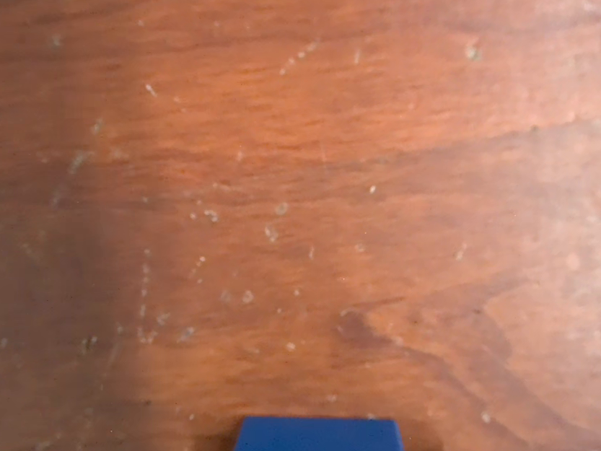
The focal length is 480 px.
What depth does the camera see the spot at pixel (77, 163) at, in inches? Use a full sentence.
The spot at pixel (77, 163) has a depth from the camera of 3.9 inches.
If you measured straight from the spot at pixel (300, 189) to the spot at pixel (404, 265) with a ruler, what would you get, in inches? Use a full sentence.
The actual distance between the spot at pixel (300, 189) and the spot at pixel (404, 265) is close to 1.0 inches.
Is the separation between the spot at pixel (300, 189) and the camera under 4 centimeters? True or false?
false
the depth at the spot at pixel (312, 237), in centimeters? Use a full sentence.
The estimated depth of the spot at pixel (312, 237) from the camera is 9.6 centimeters.
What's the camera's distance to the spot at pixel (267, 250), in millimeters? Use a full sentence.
The spot at pixel (267, 250) lies at roughly 97 millimeters from the camera.
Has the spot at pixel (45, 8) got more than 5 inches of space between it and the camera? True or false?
false
